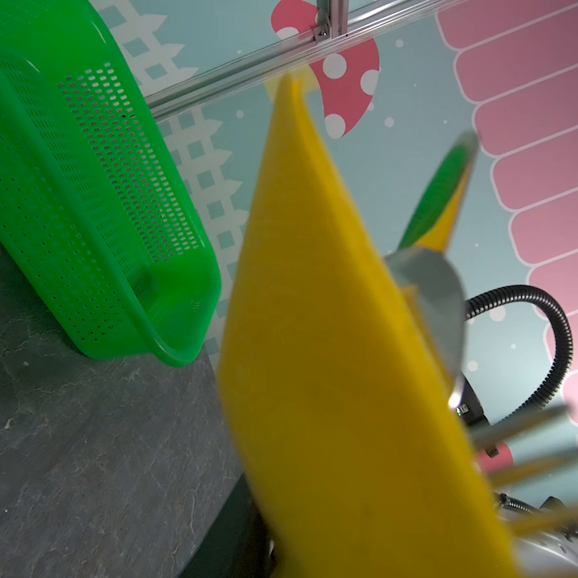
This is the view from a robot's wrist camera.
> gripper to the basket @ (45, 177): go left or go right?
Left.
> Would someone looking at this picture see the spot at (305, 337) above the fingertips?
Yes.
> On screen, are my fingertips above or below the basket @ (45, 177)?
Below.
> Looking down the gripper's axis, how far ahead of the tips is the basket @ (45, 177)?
7.3 in.
